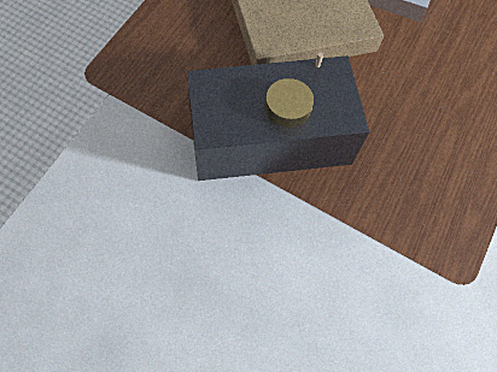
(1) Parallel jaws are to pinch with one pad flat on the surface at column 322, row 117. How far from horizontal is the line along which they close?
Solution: Approx. 90 deg.
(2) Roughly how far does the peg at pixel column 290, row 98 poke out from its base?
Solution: Approx. 15 mm.
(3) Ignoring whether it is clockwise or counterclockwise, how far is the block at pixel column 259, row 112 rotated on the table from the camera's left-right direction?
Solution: Approx. 8 deg.
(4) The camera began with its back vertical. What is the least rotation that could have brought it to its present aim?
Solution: Approx. 67 deg.
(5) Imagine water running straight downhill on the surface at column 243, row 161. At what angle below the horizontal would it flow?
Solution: Approx. 90 deg.
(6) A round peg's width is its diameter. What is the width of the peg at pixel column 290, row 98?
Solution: Approx. 42 mm.
